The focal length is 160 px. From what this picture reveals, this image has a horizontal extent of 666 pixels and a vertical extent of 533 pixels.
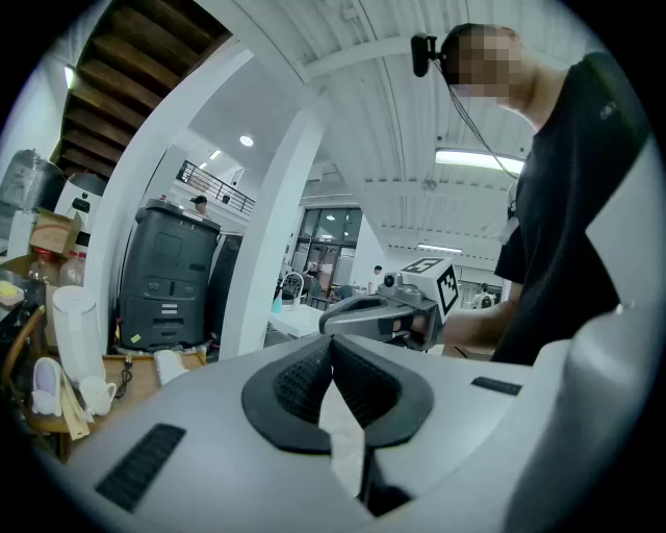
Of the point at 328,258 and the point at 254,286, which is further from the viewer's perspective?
the point at 328,258

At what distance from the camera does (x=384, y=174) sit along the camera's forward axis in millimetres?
2320

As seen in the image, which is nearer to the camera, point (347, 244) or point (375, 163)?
point (375, 163)

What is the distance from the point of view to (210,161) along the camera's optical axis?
417.7cm

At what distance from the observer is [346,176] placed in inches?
93.79

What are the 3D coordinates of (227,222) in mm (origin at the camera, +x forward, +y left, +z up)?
(5409, 4059, 1576)

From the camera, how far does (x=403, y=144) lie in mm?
1635

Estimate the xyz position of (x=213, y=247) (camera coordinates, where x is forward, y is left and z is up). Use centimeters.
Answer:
(97.7, 84.5, 10.9)

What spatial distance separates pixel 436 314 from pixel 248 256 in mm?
1029

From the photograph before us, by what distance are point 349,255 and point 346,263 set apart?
0.37 metres

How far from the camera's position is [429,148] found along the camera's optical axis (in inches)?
60.84

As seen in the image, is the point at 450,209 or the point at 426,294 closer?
the point at 426,294

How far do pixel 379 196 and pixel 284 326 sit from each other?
295.0 centimetres

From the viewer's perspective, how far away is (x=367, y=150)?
6.270 ft

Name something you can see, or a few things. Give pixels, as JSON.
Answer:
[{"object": "lavender slipper", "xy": [43, 385]}, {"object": "white slipper", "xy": [168, 364]}]

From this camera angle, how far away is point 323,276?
6.46 meters

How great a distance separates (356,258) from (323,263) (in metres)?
1.41

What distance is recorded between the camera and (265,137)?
10.424ft
